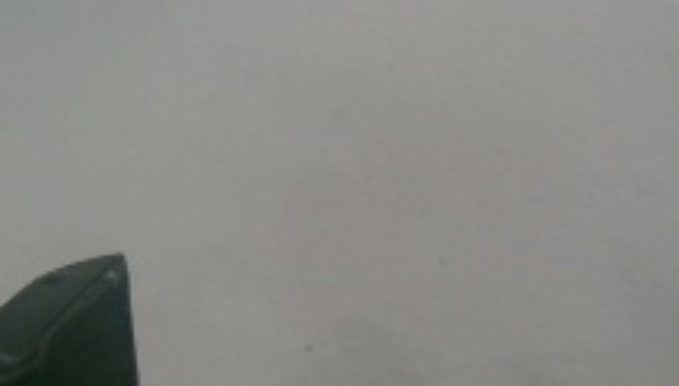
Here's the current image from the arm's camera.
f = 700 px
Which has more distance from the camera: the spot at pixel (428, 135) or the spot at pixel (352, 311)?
Ranking the spot at pixel (352, 311) and the spot at pixel (428, 135) by depth, the farther comes out as the spot at pixel (428, 135).

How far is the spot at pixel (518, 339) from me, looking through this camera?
From the viewpoint of this photo, the spot at pixel (518, 339) is 13.0 cm away.

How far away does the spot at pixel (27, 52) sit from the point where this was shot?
The spot at pixel (27, 52) appears at a camera distance of 18.8 cm.

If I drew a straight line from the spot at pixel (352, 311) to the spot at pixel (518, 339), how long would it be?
The distance of the spot at pixel (352, 311) from the spot at pixel (518, 339) is about 3.3 cm.

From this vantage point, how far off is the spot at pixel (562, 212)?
The camera sees the spot at pixel (562, 212) at a depth of 14.7 cm.

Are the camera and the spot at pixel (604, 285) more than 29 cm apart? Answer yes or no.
No.

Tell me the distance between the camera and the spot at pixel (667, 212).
The camera is separated from the spot at pixel (667, 212) by 14.5 cm.

